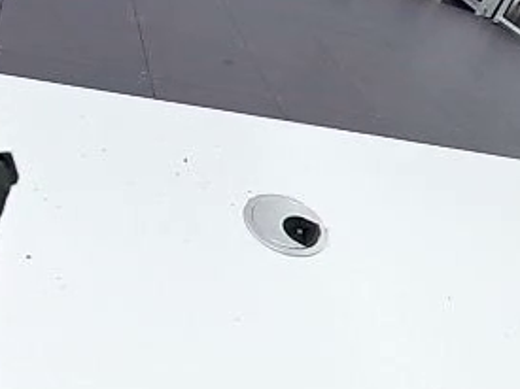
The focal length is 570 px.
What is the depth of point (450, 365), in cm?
33.4
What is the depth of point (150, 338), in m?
0.273
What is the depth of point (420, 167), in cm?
54.1
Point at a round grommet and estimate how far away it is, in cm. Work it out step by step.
Pixel: (282, 223)
Opposite edges: (248, 201), (322, 250)
Apparent size = √((322 − 248)² + (250 − 201)²) = 89 px
Physical size ≈ 6.1 cm
Depth = focal length × physical size / apparent size = 570 × 6.1 / 89 = 39.1 cm
